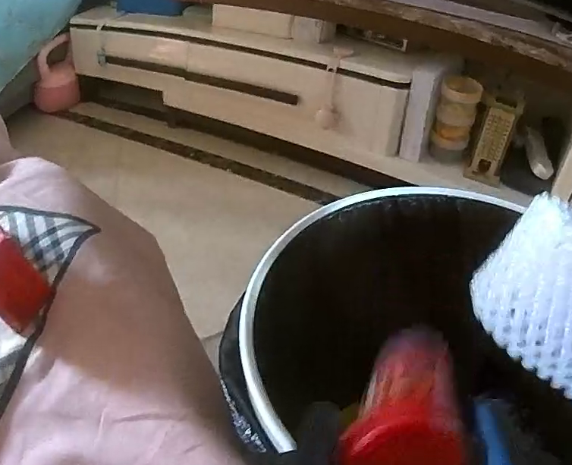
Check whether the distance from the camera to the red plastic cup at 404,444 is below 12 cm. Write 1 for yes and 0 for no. 1
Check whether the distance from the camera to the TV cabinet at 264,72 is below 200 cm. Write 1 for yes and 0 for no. 1
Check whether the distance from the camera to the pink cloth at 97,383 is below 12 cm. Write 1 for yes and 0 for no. 0
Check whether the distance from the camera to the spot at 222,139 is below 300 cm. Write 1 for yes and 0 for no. 1
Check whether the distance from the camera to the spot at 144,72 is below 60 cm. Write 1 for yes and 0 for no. 0
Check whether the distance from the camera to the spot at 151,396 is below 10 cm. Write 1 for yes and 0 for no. 0
